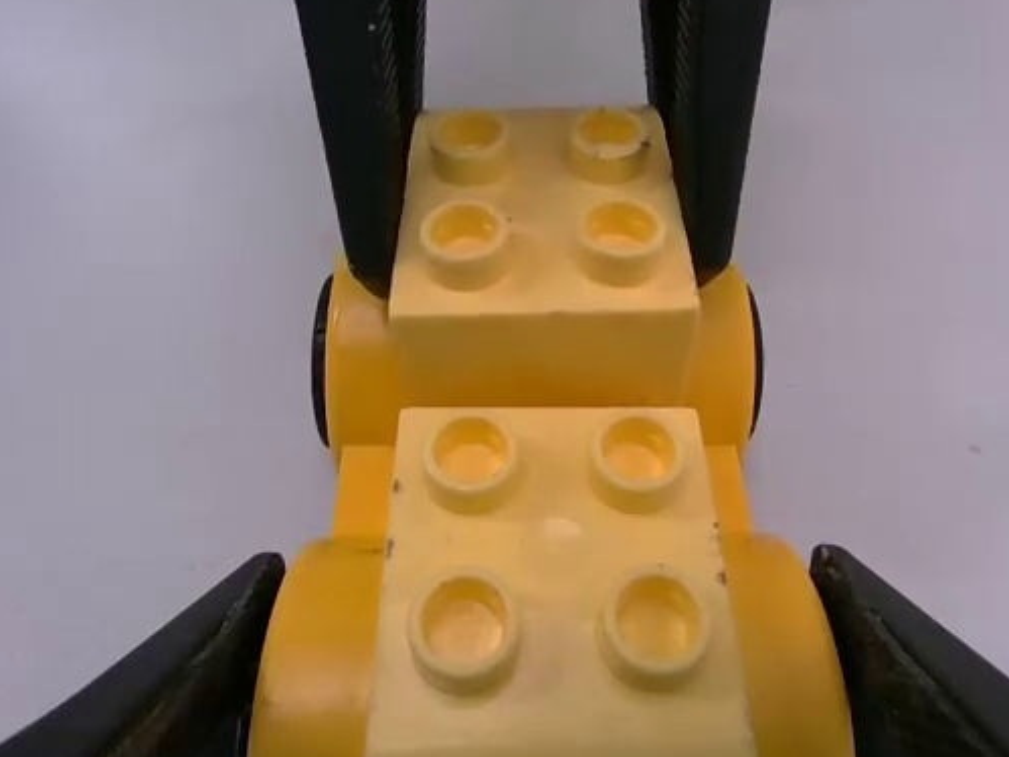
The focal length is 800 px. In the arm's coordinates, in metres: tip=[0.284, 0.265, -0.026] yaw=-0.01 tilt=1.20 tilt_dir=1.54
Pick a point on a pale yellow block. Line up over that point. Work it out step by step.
Pale yellow block: pixel (500, 681)
Going straight down, the gripper lands at: (552, 595)
Gap right in the image ~ -0.005 m
Gap up in the image ~ -0.017 m
Image right, in the arm's axes = (cos(yaw), sin(yaw)) = (cos(-0.01), sin(-0.01)) = (1.000, -0.010)
Image up, in the arm's axes = (-sin(yaw), cos(yaw)) = (0.010, 1.000)
Move = gap right * image right + gap up * image up = -0.005 * (1.000, -0.010) + (-0.017) * (0.010, 1.000) = (-0.005, -0.017) m
Target = tip + move = (0.284, 0.265) + (-0.005, -0.017) = (0.279, 0.248) m
Distance to move = sqrt((-0.005)**2 + (-0.017)**2) = 0.018 m
Already lined up (within 0.02 m)? 0.018 < 0.02, so yes
